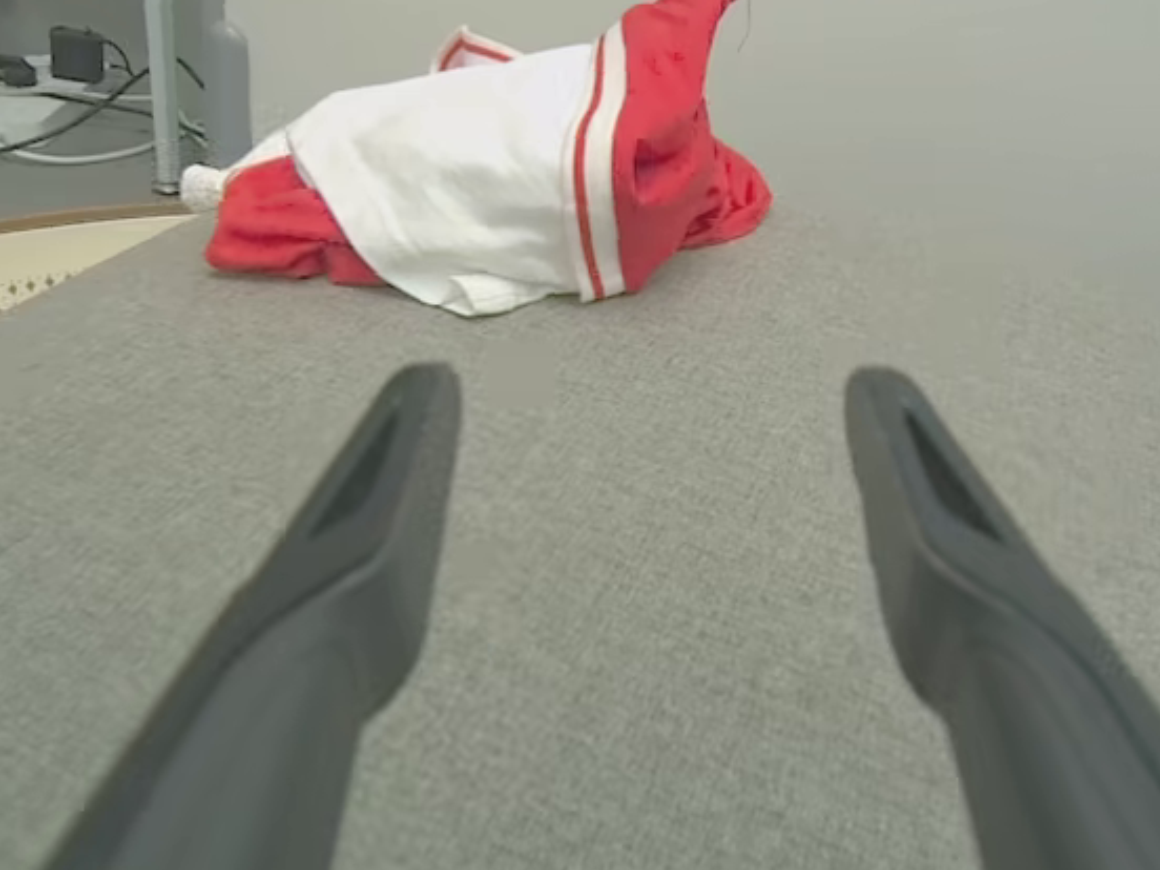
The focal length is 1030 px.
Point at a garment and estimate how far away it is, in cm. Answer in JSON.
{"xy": [507, 181], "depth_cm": 33.5}
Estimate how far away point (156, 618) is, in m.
0.227
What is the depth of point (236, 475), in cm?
26.6
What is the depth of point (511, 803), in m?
0.202
